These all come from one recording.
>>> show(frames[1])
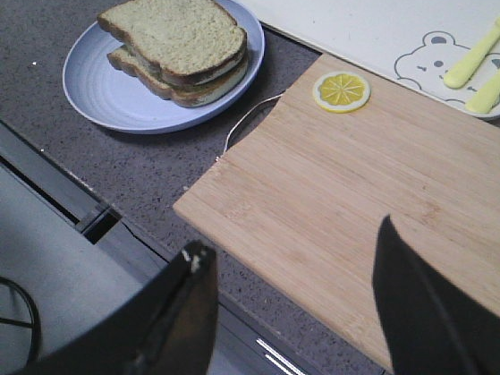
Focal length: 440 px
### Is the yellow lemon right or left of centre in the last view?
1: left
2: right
2

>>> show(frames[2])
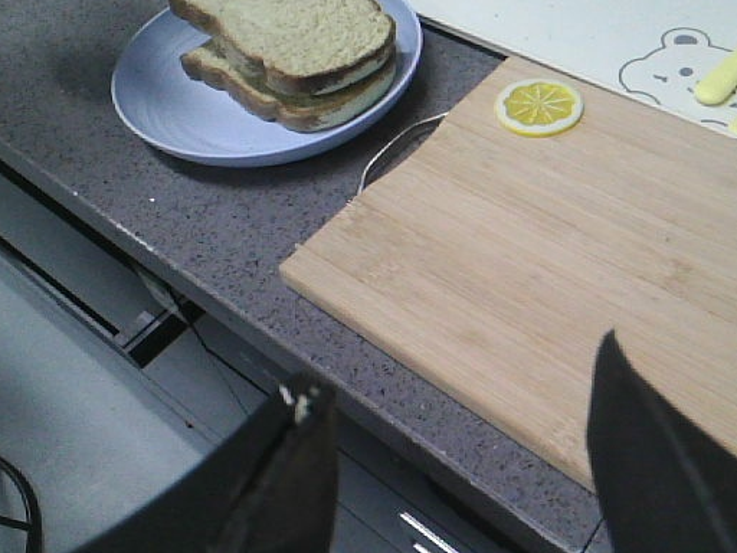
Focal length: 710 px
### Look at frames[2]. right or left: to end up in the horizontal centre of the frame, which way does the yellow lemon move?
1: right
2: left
2

